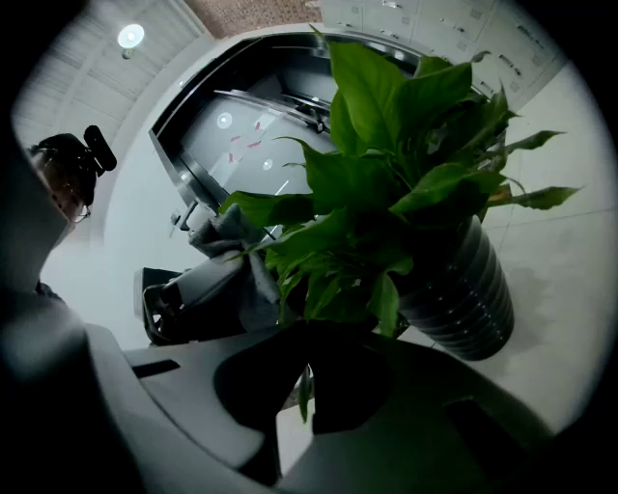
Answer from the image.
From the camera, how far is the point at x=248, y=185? approximately 87.3 cm
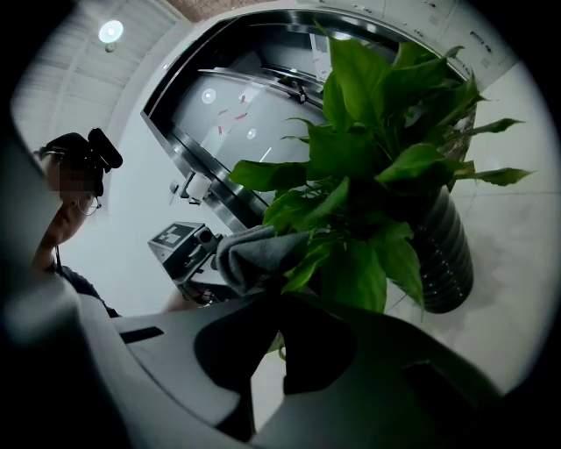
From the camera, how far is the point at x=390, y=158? approximately 17.5 cm
